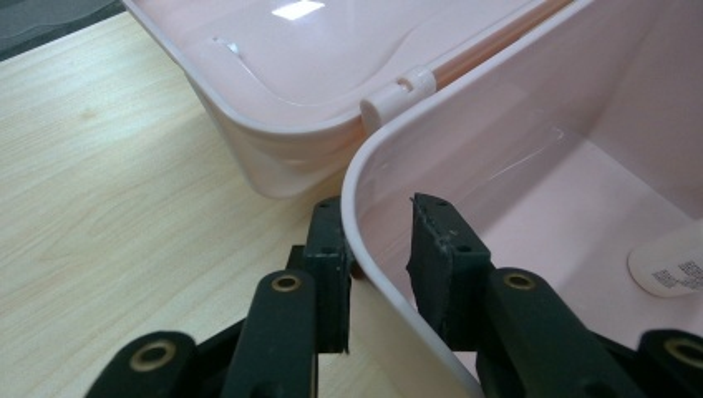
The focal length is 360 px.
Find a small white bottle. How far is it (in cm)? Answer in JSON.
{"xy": [665, 261], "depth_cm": 19.0}
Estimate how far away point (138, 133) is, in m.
0.24
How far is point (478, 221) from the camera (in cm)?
22.1
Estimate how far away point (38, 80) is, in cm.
25.5
